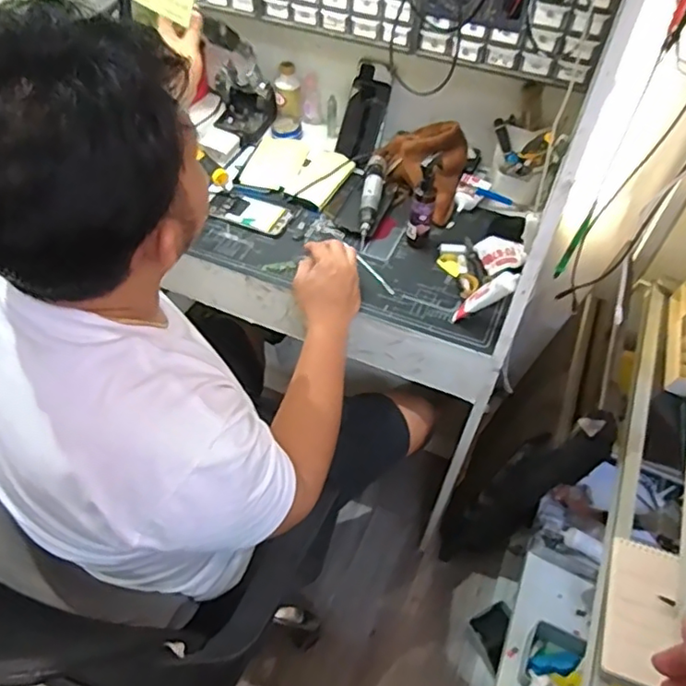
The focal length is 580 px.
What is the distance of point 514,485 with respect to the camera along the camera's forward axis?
3.571ft

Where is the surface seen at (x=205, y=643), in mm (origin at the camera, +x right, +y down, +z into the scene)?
(-172, 375, 729)

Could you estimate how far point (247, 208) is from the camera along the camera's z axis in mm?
1033

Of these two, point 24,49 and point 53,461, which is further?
point 53,461

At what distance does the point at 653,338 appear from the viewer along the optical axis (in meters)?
1.095

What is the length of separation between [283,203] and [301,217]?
47mm

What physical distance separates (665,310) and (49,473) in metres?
1.073

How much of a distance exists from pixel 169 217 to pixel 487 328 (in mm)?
535

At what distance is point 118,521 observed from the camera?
0.549 meters

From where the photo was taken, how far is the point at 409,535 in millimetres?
1443

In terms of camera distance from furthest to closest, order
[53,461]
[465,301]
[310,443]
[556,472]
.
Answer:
[556,472], [465,301], [310,443], [53,461]

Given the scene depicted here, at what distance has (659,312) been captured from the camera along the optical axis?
1.120 m

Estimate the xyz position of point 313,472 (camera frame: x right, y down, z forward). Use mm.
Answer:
(-39, 170, 766)

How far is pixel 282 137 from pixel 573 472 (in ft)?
2.781

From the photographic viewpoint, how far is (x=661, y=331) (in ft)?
3.608

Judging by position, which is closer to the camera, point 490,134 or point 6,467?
point 6,467

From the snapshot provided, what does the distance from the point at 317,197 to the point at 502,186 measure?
0.334m

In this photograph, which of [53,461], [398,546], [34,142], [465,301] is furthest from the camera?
[398,546]

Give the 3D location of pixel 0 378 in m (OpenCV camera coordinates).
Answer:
(-0.325, 0.034, 0.554)

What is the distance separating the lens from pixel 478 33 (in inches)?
34.42

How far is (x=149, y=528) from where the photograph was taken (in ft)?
1.840

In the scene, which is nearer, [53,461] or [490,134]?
[53,461]

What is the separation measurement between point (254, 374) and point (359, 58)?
67.3 cm
